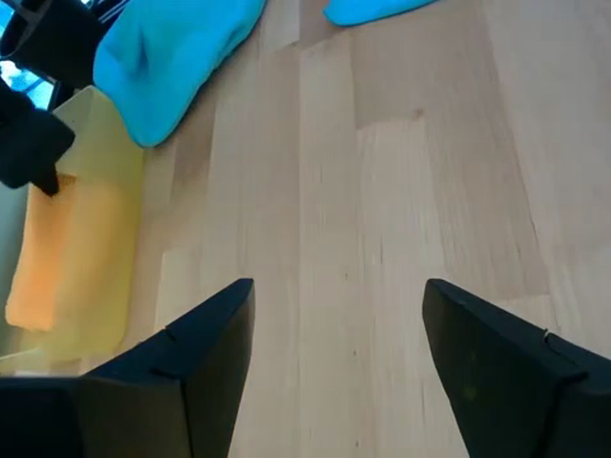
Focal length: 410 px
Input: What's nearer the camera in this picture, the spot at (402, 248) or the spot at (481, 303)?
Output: The spot at (481, 303)
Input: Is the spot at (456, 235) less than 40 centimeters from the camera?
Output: Yes
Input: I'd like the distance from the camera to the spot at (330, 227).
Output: 27.7 centimeters
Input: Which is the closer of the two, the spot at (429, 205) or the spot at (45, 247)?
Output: The spot at (429, 205)
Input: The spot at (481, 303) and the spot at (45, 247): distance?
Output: 44.8 centimeters
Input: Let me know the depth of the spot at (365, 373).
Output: 23.0 centimeters
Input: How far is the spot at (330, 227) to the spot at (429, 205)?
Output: 6.6 centimeters
